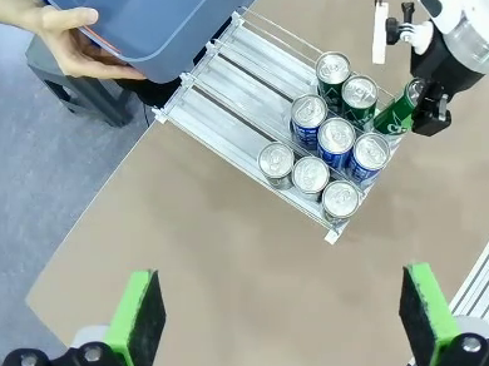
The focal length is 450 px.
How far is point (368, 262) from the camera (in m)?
0.700
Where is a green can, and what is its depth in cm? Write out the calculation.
Location: (360, 90)
Opposite edges: (342, 102), (376, 102)
Apparent size = 376 - 342 = 34 px
Real size ≈ 4.8 cm
Depth = focal length · real size / apparent size = 450 · 4.8 / 34 = 63.5 cm
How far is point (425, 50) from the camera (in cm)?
48.9
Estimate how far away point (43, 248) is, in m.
1.627
